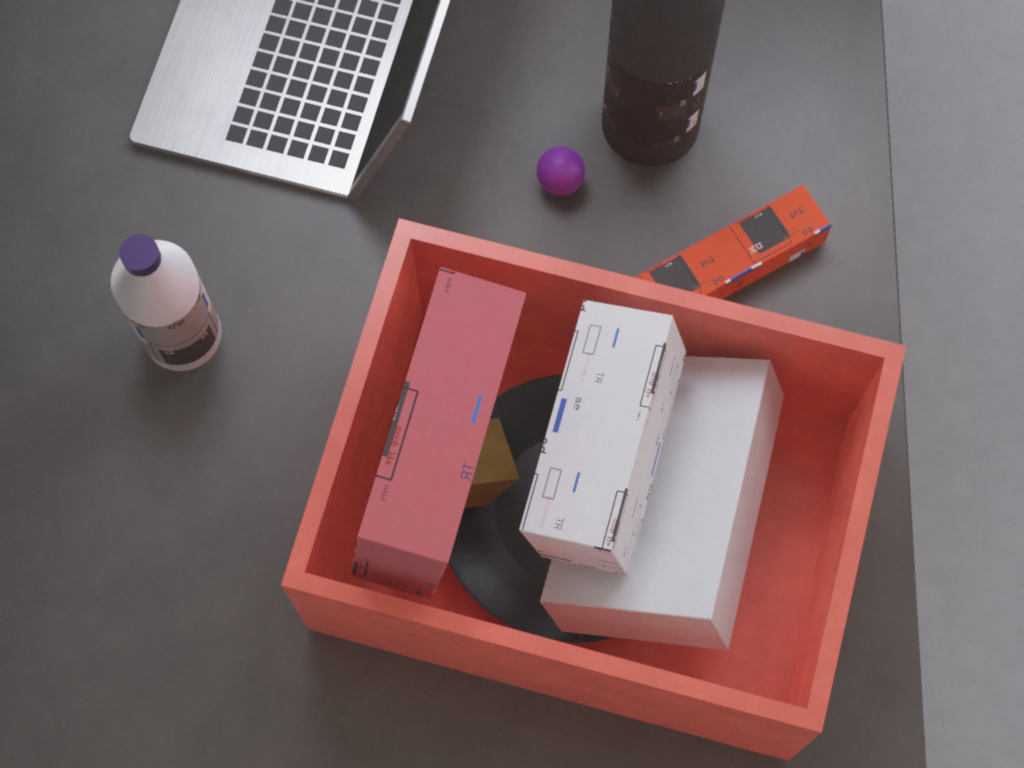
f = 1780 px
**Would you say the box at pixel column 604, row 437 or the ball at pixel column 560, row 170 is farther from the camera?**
the ball

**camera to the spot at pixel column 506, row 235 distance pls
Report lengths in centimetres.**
approximately 156 cm

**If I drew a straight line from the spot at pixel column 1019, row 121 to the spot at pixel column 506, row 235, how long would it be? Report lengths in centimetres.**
approximately 125 cm

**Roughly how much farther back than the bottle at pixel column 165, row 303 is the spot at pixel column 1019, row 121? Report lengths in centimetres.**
approximately 115 cm

